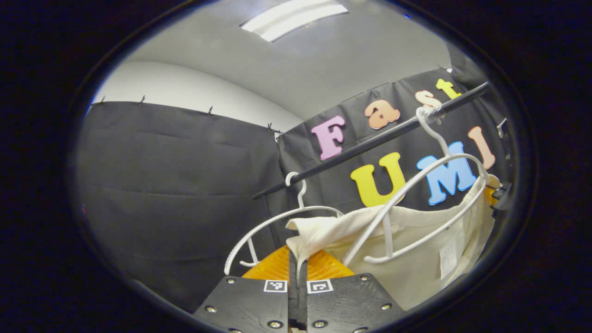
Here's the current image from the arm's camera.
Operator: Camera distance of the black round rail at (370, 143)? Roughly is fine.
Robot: 23 cm.
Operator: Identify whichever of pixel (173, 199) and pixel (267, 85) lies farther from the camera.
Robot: Pixel (267, 85).
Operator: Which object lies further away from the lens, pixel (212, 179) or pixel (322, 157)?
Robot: Pixel (322, 157).
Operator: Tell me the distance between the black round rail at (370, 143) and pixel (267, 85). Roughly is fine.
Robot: 252 cm.
